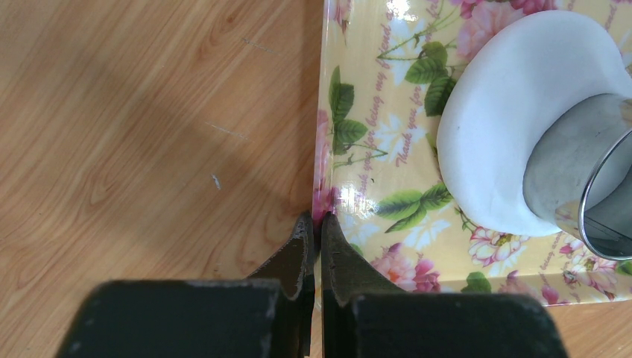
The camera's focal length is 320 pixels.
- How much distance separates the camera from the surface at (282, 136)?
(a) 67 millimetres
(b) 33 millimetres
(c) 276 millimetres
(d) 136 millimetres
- (d)
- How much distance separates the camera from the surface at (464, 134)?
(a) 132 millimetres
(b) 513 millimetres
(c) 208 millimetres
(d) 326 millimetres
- (a)
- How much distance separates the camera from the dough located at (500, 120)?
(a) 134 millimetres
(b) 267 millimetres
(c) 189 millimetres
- (a)
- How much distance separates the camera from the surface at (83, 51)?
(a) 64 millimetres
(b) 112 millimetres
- (b)
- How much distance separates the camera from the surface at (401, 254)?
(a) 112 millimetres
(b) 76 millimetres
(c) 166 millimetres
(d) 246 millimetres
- (c)
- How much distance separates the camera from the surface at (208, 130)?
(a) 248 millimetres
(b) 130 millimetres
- (b)
